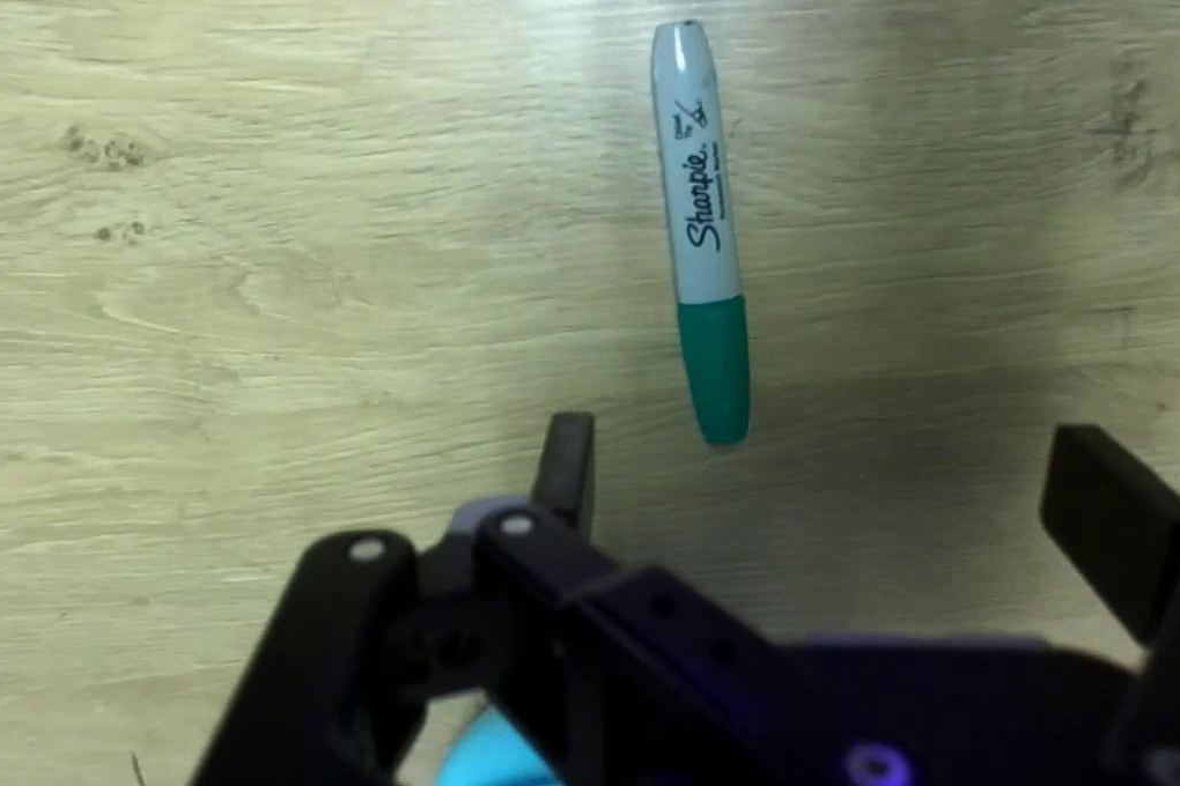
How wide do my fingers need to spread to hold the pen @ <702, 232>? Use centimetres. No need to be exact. I'd say 2 centimetres.
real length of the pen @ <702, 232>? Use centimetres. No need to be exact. I'd put the pen @ <702, 232> at 14 centimetres.
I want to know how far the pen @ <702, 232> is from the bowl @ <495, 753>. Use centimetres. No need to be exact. About 21 centimetres, straight-line.
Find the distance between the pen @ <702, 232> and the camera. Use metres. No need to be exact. Looks like 0.28 metres.
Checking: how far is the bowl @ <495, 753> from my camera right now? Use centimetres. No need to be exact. Looks like 32 centimetres.
